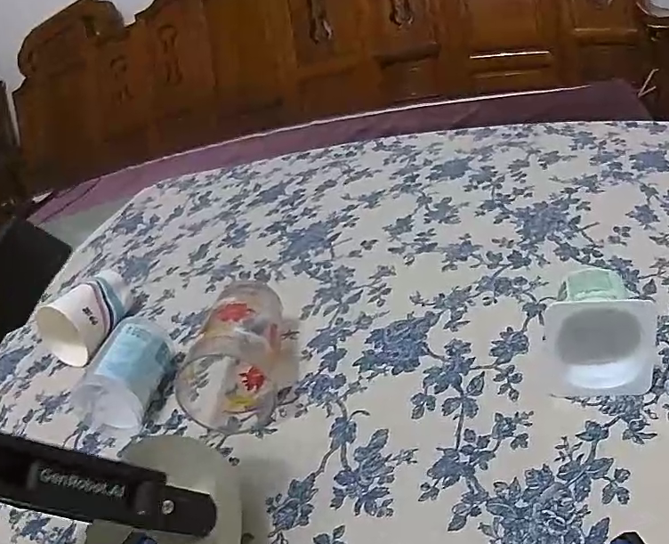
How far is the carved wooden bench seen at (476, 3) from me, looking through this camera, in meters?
Approx. 1.207 m
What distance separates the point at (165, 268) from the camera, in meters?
Approx. 0.610 m
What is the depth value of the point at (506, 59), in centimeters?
Approx. 122.4 cm
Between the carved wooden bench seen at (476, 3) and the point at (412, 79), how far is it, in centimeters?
Approx. 26.0 cm
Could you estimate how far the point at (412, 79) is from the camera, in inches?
Approx. 52.4 in
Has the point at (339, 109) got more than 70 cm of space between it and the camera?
Yes
